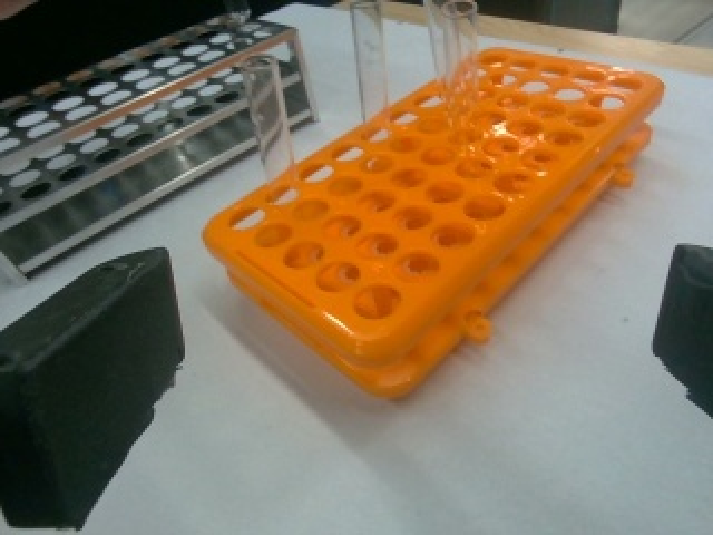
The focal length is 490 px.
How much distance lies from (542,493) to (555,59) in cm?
26.1

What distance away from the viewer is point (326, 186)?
0.242 metres

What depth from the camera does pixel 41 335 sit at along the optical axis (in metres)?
0.063

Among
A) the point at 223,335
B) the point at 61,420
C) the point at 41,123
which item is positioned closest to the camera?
the point at 61,420

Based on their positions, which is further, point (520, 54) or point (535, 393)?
point (520, 54)

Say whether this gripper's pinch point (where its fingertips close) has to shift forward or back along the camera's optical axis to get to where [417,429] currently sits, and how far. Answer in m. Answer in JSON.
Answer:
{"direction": "forward", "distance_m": 0.083}

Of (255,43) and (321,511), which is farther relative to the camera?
(255,43)

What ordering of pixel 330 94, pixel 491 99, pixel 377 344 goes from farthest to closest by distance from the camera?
pixel 330 94 > pixel 491 99 > pixel 377 344

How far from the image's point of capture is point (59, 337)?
6.3 cm

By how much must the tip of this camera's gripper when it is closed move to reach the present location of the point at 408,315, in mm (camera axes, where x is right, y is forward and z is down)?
(4, 63, 11)

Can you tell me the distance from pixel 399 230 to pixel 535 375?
8.5 cm

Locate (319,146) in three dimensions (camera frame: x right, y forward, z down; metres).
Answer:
(-0.028, 0.373, -0.093)

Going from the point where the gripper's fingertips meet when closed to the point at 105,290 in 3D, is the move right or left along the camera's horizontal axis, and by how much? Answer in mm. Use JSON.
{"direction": "left", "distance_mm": 52}

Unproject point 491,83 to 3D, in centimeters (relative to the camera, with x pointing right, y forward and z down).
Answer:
(8.4, 29.5, -11.4)

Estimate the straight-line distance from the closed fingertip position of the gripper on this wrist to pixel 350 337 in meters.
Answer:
0.066

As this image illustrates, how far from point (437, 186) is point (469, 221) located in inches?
1.30

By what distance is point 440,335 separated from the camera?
19.8 centimetres

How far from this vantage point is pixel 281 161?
22.8cm

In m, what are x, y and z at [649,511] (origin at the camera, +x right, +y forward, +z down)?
(0.099, 0.157, 0.083)

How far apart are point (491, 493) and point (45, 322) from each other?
15.7cm

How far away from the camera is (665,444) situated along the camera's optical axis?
0.562ft

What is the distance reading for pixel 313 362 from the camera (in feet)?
0.746

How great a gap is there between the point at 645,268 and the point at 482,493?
0.141 meters

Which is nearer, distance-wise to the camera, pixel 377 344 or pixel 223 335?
pixel 377 344

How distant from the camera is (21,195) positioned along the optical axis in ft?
1.000

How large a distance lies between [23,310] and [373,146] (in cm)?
22.4

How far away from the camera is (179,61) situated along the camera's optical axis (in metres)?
0.342
